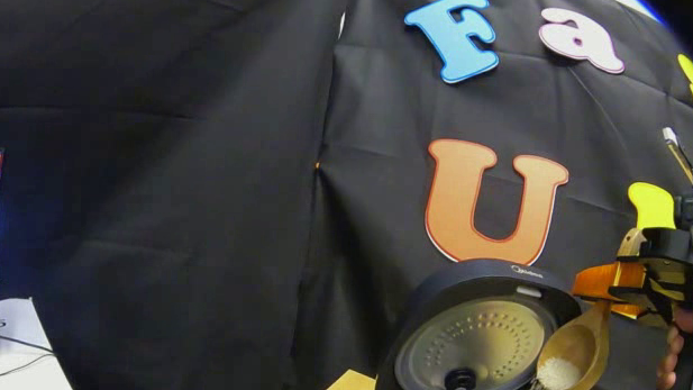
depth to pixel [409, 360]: 346 mm
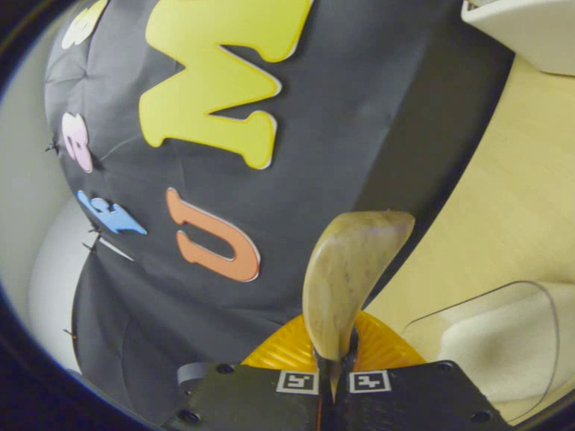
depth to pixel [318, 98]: 332 mm
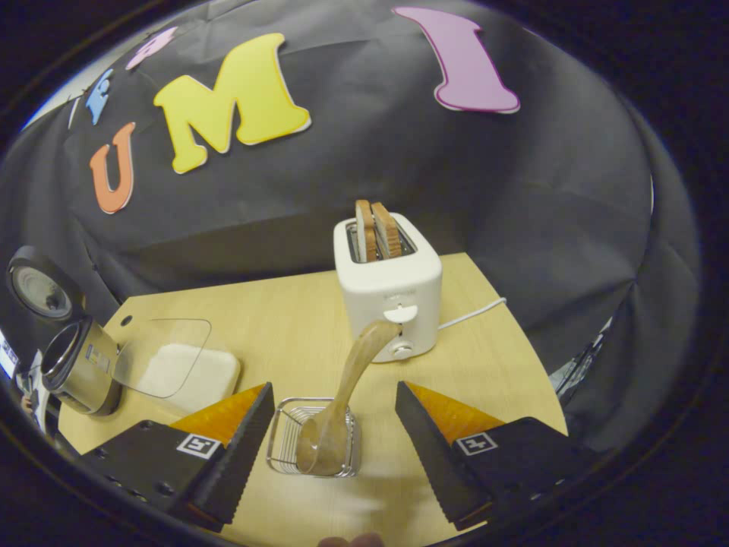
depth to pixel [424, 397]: 119 mm
